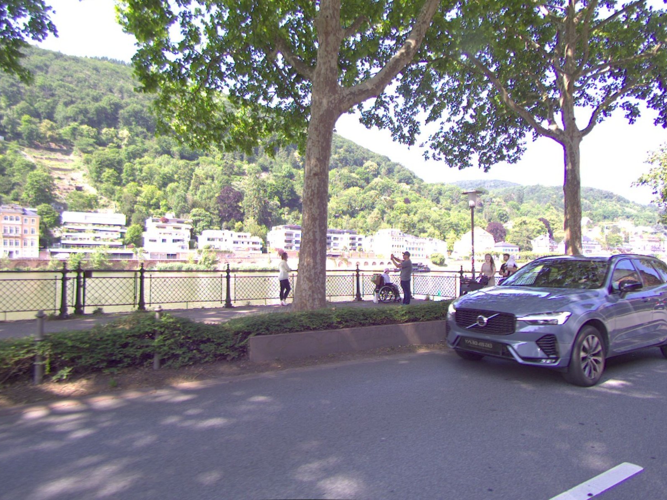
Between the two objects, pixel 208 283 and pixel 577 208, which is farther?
pixel 577 208

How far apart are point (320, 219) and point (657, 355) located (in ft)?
20.3

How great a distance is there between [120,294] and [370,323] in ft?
24.1

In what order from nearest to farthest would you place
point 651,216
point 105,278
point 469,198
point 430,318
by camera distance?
point 430,318 → point 105,278 → point 469,198 → point 651,216

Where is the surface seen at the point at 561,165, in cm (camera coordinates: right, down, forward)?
(767, -274, 1436)

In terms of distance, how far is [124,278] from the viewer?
1080cm

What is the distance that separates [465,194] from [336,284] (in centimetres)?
532

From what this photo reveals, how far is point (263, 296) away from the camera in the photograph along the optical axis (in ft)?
43.2

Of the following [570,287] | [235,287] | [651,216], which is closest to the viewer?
[570,287]

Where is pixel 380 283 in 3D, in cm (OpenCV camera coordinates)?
(164, 115, 1458)

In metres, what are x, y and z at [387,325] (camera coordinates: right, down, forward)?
(0.91, 1.26, 7.15)

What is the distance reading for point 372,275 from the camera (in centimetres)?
1462

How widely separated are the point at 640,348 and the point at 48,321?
11.2m

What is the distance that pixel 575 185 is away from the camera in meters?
14.2

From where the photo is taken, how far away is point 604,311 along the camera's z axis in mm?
5556

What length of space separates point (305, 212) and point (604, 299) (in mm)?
5360

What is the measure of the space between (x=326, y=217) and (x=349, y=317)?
2.50 m

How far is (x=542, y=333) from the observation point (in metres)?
5.48

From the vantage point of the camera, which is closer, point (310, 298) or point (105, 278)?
point (310, 298)

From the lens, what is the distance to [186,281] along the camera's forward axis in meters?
11.7

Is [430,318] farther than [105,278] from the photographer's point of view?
No

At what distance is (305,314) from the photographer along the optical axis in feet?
21.0

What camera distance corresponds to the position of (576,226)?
14442mm
